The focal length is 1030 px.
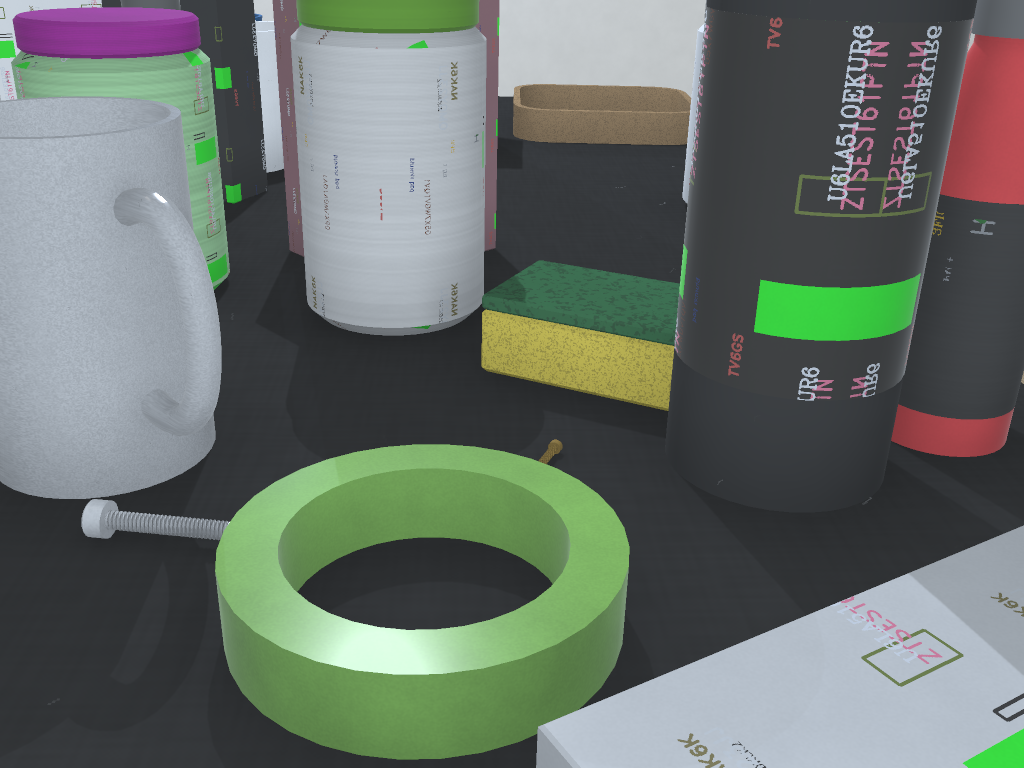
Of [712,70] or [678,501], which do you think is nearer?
[712,70]

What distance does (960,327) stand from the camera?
352 millimetres

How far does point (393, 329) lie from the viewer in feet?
1.506

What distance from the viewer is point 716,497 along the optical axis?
341 mm

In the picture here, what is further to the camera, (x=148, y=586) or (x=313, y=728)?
(x=148, y=586)

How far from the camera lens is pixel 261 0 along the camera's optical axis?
2911 mm

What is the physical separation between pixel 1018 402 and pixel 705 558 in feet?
0.610

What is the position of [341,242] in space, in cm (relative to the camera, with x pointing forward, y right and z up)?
(44.6, -7.4, 6.1)

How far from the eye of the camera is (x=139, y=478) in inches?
13.20

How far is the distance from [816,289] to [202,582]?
0.196 metres

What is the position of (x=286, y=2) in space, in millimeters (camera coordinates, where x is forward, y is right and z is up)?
(514, -112, 190)

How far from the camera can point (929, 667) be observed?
0.209 meters

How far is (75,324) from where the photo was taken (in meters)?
0.308

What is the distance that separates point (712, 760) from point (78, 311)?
224mm

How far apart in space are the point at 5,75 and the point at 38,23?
1.070ft

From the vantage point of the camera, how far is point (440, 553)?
1.007 feet
